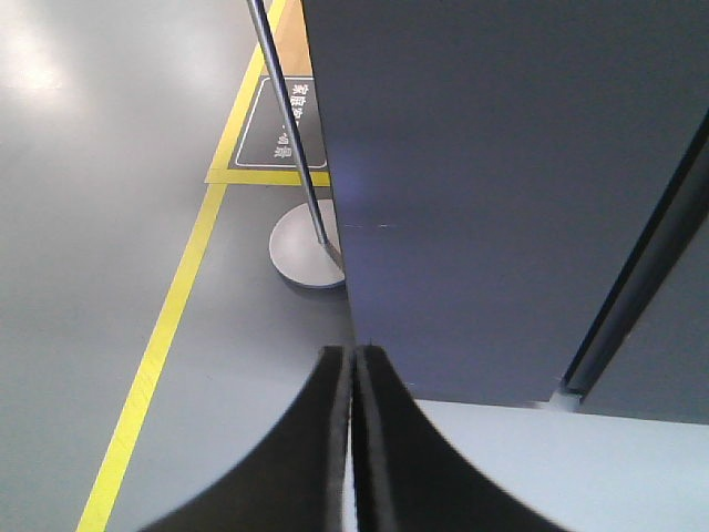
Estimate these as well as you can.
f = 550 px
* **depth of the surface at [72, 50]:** 2.0 m.
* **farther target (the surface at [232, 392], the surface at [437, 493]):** The surface at [232, 392].
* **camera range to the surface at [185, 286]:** 1.3 m.
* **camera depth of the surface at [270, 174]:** 1.5 m.
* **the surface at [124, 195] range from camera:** 1.6 m.
